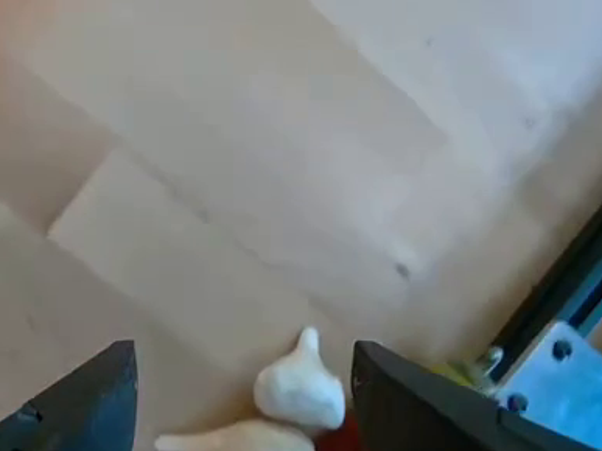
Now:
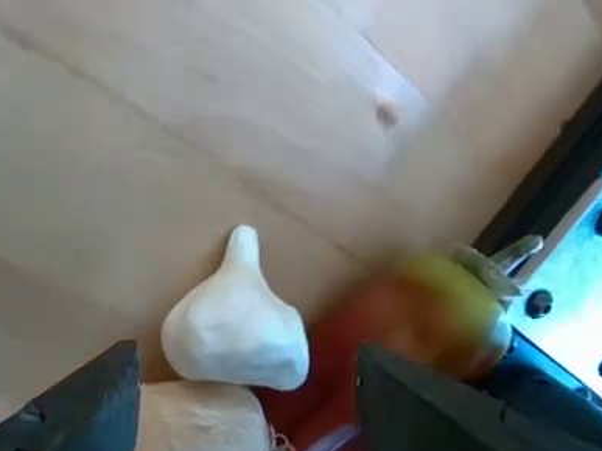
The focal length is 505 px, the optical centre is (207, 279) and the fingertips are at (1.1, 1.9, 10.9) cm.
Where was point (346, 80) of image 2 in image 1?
[376, 248]
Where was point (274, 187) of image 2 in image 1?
[331, 305]
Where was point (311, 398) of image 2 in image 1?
[350, 446]
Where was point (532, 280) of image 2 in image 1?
[509, 385]
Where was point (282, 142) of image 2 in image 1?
[337, 279]
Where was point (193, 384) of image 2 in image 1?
[271, 416]
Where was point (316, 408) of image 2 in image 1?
out of view
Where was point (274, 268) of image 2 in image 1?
[328, 353]
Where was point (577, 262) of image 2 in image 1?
[544, 376]
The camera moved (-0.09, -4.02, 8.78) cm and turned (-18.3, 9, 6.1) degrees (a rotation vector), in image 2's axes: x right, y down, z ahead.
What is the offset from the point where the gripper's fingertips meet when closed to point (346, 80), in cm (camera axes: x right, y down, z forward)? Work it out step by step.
Match in image 1: (376, 248)
Lens distortion: small
With the camera's turn undone = (376, 248) rotated by (18.3, -9, -6.1) degrees = (287, 67)
Parallax in x = 287 - 346 = -59 px
Pixels from centre = 287 - 207 = 80 px
Depth = (focal length * move right - pixels from centre * move ahead) / parallax = (505 * (-0.09) - 80 * 8.78) / (-59) = (-45.45 - 702.4) / (-59) = -747.85 / (-59) = 12.7 cm
Right of the camera = (x - centre x) * depth / focal length = (346 - 207) * 12.7 / 505 = 3.5 cm
Down from the camera = (y - centre y) * depth / focal length = (80 - 279) * 12.7 / 505 = -5.0 cm
From the fingertips = (right, down, depth) - fingertips = (3.5, -5.0, 12.7) - (1.1, 1.9, 10.9) = (2.4, -6.9, 1.8) cm
Is that point where the fingertips would close? no
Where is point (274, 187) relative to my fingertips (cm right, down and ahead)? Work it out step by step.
Match in image 1: (331, 305)
Lens distortion: small
With the camera's turn undone = (331, 305) rotated by (18.3, -9, -6.1) degrees = (245, 132)
Parallax in y = 132 - 187 = -55 px
Pixels from centre = 132 - 279 = -147 px
Depth = (focal length * move down - pixels from centre * move ahead) / parallax = (505 * (-4.02) - (-147) * 8.78) / (-55) = (-2030.1 - (-1290.66)) / (-55) = -739.44 / (-55) = 13.4 cm
Right of the camera = (x - centre x) * depth / focal length = (274 - 207) * 13.4 / 505 = 1.8 cm
Down from the camera = (y - centre y) * depth / focal length = (187 - 279) * 13.4 / 505 = -2.4 cm
From the fingertips = (right, down, depth) - fingertips = (1.8, -2.4, 13.4) - (1.1, 1.9, 10.9) = (0.7, -4.3, 2.5) cm
Is that point where the fingertips would close? no
